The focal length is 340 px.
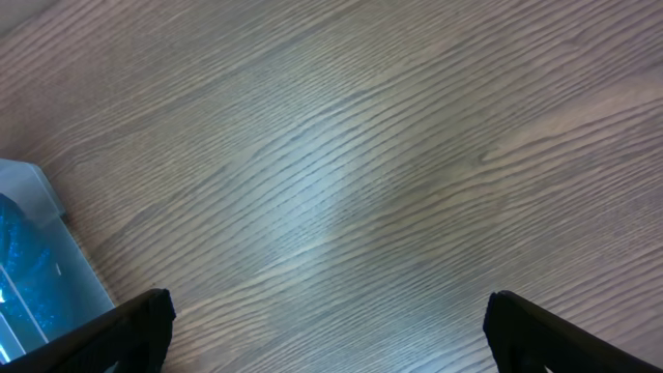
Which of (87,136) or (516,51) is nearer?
(516,51)

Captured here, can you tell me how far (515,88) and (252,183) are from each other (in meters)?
0.295

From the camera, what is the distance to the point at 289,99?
362mm

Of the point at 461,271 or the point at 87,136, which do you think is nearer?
the point at 461,271

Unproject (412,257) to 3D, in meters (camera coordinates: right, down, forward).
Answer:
(0.089, 0.077, 0.356)

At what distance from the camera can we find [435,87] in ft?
1.154

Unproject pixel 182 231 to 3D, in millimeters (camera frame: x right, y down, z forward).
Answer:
(-162, 52, 372)

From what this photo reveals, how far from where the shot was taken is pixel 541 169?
13.64 inches

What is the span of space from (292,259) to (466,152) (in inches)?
8.53

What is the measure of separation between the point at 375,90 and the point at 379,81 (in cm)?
1.1

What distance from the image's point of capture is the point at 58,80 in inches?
14.89

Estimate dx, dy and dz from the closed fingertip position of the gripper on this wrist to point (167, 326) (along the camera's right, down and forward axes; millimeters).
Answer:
(-45, 5, -1)

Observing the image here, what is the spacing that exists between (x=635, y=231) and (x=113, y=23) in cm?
60.2

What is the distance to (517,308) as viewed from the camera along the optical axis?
0.262 feet

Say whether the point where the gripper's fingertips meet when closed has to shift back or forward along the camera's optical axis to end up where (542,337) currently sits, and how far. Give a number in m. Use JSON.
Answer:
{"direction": "back", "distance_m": 0.024}

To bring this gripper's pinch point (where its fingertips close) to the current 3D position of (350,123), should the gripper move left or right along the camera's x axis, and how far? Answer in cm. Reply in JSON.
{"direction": "right", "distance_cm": 2.4}

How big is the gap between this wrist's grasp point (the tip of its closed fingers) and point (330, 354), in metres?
0.308

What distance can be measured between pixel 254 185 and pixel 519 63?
307 millimetres

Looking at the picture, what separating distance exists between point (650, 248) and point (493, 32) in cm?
27.3

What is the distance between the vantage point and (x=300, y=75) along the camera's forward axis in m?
0.361

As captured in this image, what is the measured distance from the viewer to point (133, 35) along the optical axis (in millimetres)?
372

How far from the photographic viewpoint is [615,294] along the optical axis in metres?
0.344

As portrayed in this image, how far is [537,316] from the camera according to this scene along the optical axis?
0.073 m

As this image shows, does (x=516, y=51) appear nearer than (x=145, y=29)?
Yes

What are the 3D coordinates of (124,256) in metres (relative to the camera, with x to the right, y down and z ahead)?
(-0.230, 0.081, 0.377)
